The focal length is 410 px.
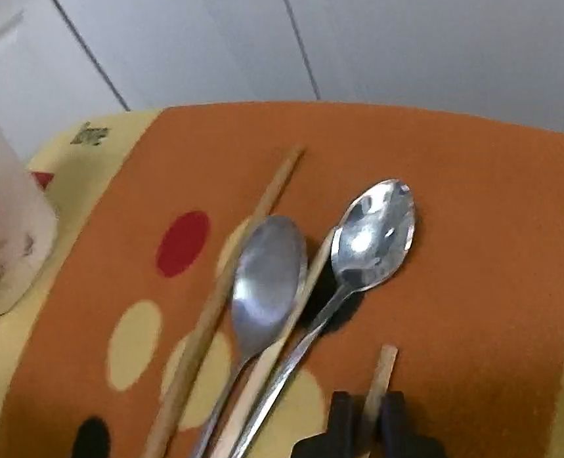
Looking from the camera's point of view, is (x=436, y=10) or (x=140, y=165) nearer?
(x=140, y=165)

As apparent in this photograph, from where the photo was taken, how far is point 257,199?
19.3 centimetres

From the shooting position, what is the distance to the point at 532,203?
0.466 ft

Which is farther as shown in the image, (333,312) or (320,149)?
(320,149)

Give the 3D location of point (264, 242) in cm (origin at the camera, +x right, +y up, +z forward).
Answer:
(-0.6, -0.5, 14.9)

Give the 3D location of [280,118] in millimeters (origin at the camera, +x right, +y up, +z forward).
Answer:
(-3, 63, 226)

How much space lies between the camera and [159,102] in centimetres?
76.8

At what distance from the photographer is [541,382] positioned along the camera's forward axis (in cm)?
10.3

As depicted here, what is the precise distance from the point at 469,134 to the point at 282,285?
4.52 inches

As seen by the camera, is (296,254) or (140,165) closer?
(296,254)

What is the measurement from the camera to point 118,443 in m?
0.144

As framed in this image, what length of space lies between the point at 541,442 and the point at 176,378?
0.437 feet

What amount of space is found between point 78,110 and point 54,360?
2.236 ft

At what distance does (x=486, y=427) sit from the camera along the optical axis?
0.336 ft

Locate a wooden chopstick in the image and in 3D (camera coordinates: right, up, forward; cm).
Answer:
(378,373), at (3.1, -4.7, 12.3)

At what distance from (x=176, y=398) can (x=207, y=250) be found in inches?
2.69

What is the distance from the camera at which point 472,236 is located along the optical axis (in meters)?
0.143

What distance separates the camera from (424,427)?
0.361ft
